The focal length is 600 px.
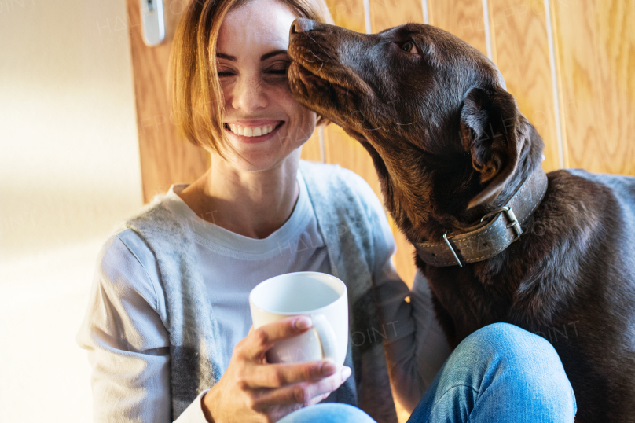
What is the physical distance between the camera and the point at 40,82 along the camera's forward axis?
157 centimetres

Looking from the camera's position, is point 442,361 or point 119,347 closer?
point 119,347

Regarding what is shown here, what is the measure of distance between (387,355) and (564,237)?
39cm

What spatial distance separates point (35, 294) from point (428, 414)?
1187mm

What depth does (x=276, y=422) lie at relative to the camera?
664 millimetres

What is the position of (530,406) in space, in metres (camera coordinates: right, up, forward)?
(0.26, -0.24, 0.77)

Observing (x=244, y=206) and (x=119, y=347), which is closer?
(x=119, y=347)

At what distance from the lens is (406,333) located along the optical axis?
1162 millimetres

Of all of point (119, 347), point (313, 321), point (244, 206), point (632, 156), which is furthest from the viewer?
point (632, 156)

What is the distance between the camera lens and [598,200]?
1.05m

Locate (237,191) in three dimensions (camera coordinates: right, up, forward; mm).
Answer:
(-146, 37, 1081)

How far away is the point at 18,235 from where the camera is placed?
161 centimetres

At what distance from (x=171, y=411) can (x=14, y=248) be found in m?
0.92

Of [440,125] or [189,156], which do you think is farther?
[189,156]

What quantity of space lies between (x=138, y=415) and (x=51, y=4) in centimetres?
117

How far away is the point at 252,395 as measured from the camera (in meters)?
0.66

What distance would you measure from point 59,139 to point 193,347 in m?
0.91

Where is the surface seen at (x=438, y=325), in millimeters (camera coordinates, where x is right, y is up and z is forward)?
(221, -210, 1140)

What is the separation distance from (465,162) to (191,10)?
52 cm

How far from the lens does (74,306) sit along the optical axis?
5.27 ft

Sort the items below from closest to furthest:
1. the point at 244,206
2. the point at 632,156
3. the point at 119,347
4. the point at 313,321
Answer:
the point at 313,321, the point at 119,347, the point at 244,206, the point at 632,156

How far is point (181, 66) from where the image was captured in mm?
1017

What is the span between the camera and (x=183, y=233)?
3.28ft
